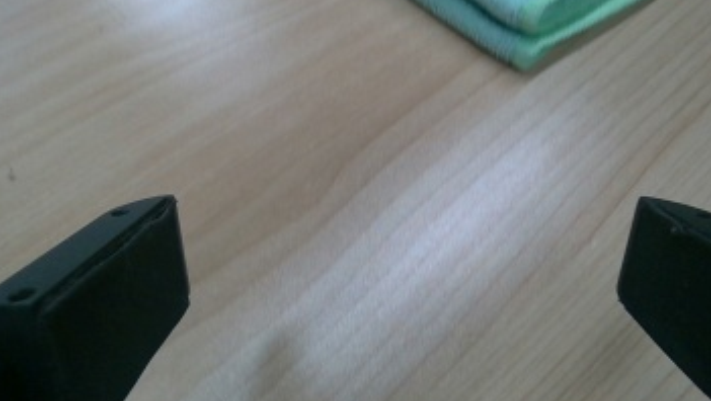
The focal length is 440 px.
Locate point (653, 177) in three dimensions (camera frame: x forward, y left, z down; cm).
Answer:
(14.2, -9.9, -0.8)

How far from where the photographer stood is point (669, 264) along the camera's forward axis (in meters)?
0.070

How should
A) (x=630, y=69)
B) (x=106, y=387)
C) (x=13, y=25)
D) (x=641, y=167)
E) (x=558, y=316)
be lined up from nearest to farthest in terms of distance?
(x=106, y=387) < (x=558, y=316) < (x=641, y=167) < (x=630, y=69) < (x=13, y=25)

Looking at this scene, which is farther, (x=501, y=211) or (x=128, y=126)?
(x=128, y=126)

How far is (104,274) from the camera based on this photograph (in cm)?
6.4

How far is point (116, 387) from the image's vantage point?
0.215 ft

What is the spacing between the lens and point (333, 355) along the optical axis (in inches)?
4.87

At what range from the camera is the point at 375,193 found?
0.488 ft

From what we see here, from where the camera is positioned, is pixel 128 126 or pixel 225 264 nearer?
pixel 225 264

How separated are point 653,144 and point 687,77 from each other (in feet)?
0.122

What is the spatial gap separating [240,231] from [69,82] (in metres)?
0.110

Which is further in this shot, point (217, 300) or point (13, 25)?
point (13, 25)

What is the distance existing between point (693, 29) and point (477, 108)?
0.099 metres

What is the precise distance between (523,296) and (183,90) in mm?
149

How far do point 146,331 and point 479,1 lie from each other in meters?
0.161

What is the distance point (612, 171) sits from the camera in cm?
14.4

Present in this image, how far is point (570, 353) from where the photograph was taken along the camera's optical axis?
117 millimetres

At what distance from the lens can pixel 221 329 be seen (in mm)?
131

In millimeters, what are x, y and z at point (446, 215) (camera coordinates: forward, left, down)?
(142, -30, 5)

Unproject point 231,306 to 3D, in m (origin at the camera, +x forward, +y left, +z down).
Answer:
(0.134, 0.037, 0.032)

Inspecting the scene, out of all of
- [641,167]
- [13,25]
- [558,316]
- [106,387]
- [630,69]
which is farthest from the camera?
[13,25]

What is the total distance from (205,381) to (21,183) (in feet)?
0.351

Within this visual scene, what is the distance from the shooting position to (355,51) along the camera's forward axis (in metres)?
0.183
